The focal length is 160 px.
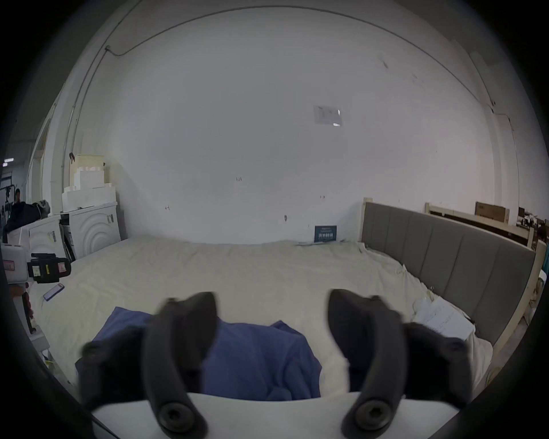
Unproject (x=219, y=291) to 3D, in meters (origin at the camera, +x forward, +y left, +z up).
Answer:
(0.580, 0.218, -0.281)

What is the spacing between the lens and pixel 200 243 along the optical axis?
3.736ft

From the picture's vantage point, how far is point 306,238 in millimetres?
1234

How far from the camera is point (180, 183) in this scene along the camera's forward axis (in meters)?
1.15

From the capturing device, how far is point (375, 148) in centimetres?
109.4

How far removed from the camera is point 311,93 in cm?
100.8

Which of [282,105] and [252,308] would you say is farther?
[282,105]

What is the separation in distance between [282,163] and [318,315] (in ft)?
3.24

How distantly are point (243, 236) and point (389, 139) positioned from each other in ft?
4.92

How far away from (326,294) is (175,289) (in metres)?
0.60

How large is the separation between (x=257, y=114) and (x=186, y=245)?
110.0 cm

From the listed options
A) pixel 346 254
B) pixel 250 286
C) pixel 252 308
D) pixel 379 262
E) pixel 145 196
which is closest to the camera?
pixel 252 308

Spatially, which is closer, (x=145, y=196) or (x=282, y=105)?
(x=282, y=105)

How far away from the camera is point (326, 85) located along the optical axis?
98.9cm

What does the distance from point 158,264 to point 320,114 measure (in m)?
1.49

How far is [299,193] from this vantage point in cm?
117.0

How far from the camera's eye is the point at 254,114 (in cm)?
105.0

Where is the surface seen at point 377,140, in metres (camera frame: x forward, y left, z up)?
(1.079, -0.862, 0.667)

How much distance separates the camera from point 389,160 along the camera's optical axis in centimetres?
111.1

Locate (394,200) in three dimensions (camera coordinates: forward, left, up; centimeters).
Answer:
(117.8, -105.4, 17.5)

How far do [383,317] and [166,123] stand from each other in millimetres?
1649

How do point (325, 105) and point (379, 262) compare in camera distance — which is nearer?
point (379, 262)

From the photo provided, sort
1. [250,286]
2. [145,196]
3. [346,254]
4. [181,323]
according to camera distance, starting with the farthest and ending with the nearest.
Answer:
[145,196], [346,254], [250,286], [181,323]
